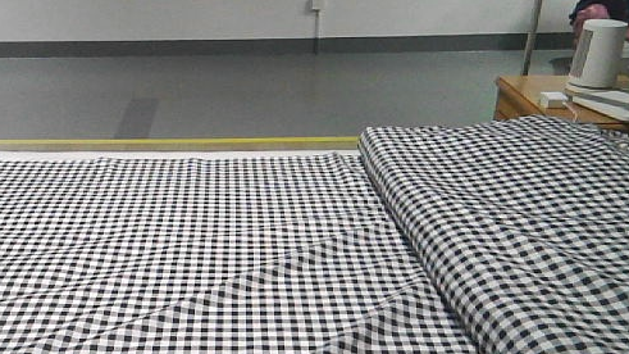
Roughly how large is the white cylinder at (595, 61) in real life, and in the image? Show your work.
Physical span ≈ 18.7 cm
Edge pixels: (590, 87), (605, 19)
Apparent span = √((605 − 590)² + (87 − 19)²) = 70 px
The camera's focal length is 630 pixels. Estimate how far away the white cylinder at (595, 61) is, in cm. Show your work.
Distance = focal length × physical span ÷ apparent span = 630 × 18.7 ÷ 70 = 168.3 cm
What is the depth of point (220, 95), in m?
3.882
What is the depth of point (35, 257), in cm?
107.3
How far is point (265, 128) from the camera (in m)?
3.342
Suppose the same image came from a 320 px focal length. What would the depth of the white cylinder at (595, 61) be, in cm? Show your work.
Distance = focal length × physical span ÷ apparent span = 320 × 18.7 ÷ 70 = 85.5 cm
